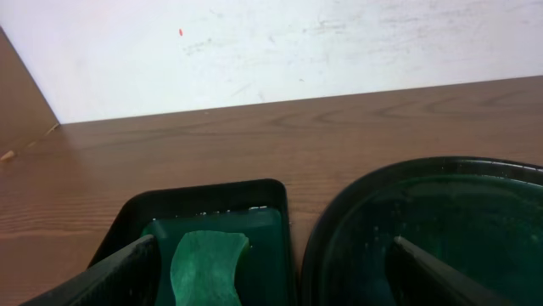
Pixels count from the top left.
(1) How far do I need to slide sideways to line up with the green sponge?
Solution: Left: 5.9 cm
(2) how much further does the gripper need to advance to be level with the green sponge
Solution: Approx. 12.1 cm
